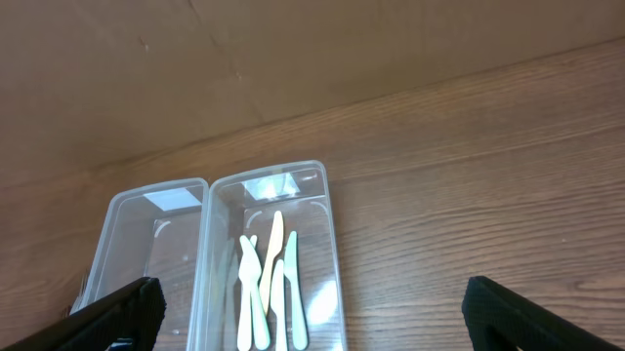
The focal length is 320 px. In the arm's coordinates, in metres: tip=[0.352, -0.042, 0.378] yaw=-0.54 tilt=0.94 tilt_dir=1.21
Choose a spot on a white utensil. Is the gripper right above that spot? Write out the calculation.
White utensil: pixel (298, 323)
Where the gripper would land: (379, 331)
Gap right in the picture ≈ -0.113 m
Gap up in the picture ≈ 0.012 m
Picture right, in the arm's axes = (cos(yaw), sin(yaw)) = (cos(-0.54), sin(-0.54)) = (0.858, -0.514)
Picture up, in the arm's axes = (-sin(yaw), cos(yaw)) = (0.514, 0.858)
Move = gap right * picture right + gap up * picture up = -0.113 * (0.858, -0.514) + 0.012 * (0.514, 0.858) = (-0.091, 0.068) m
New position = tip + move = (0.352, -0.042) + (-0.091, 0.068) = (0.261, 0.026) m
Distance to move = sqrt((-0.091)^2 + 0.068^2) = 0.114 m
Lined up (within 0.02 m)? 0.114 >= 0.02, so no
